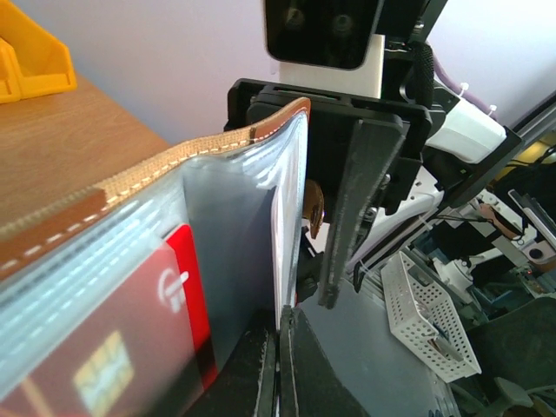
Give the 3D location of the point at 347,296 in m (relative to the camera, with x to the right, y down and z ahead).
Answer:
(0.162, 0.204, 0.766)

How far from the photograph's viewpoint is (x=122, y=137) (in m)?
0.63

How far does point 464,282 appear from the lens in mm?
1287

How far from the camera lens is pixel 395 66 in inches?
9.39

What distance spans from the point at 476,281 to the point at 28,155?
1.49m

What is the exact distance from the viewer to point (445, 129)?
1.130 ft

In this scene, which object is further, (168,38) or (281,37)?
(168,38)

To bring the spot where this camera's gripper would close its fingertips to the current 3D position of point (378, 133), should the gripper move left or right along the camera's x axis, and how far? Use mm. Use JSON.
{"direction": "right", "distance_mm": 43}

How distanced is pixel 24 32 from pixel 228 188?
0.68 meters

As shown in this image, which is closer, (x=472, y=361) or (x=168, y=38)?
(x=168, y=38)

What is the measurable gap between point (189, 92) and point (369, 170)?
2.126 ft

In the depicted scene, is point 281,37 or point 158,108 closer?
point 281,37

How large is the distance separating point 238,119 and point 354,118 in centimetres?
6.0

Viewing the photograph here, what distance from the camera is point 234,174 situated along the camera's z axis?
7.6 cm

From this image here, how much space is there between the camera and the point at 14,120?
1.582 feet

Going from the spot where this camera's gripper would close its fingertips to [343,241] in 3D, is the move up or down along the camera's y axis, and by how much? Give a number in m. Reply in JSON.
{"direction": "up", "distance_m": 0.021}

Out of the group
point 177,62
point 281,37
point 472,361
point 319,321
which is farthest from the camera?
point 472,361

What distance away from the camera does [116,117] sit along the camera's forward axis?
2.162ft

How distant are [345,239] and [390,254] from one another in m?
0.74

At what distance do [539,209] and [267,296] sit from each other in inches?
26.72

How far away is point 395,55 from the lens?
8.93 inches

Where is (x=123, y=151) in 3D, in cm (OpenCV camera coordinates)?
(-26.9, -9.7, 60.2)

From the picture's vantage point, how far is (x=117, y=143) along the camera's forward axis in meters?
0.60

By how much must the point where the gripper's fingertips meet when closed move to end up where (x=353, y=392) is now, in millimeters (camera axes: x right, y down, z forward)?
(128, 273, 461)

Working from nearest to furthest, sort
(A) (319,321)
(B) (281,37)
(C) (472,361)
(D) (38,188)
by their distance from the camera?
(B) (281,37) < (D) (38,188) < (A) (319,321) < (C) (472,361)

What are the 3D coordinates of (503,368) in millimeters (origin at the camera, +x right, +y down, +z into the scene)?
(1058, 755, 1562)

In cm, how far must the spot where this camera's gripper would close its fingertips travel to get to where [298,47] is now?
11.4
